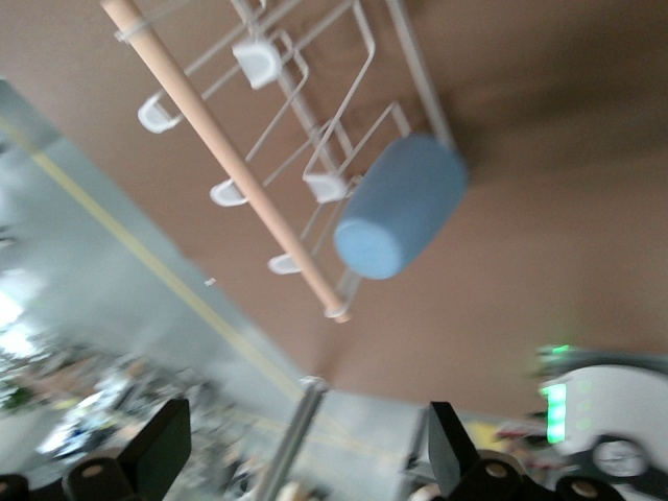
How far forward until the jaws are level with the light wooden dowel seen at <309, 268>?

133 mm

